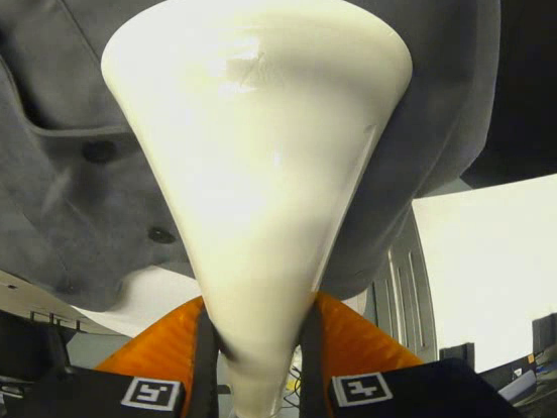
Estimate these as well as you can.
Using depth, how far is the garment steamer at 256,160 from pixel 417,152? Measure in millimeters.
Roughly 99 millimetres.
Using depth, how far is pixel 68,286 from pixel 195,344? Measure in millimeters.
Roughly 240 millimetres.
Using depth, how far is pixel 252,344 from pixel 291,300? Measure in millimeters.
Roughly 26 millimetres.
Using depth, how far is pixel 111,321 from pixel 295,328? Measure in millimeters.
Roughly 340 millimetres.
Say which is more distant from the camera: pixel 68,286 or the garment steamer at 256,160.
Pixel 68,286 is farther.
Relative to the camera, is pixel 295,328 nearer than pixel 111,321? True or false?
True
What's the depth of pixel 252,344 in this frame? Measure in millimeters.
Its depth is about 116 millimetres.
